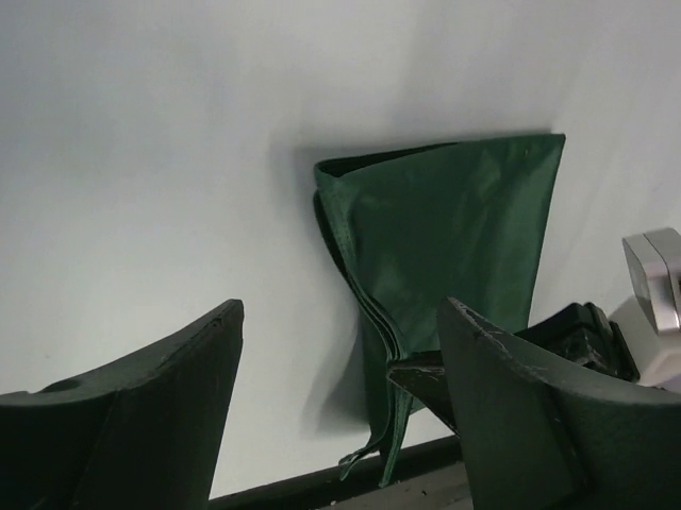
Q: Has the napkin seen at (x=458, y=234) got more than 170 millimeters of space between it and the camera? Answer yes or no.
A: yes
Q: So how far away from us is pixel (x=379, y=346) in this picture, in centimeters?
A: 30.4 centimeters
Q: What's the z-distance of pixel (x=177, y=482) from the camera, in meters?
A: 0.092 meters
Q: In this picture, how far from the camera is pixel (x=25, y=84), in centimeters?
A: 15.9 centimeters
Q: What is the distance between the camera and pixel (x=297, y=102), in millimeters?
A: 218 millimeters
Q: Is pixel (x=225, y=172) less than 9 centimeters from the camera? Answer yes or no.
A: no
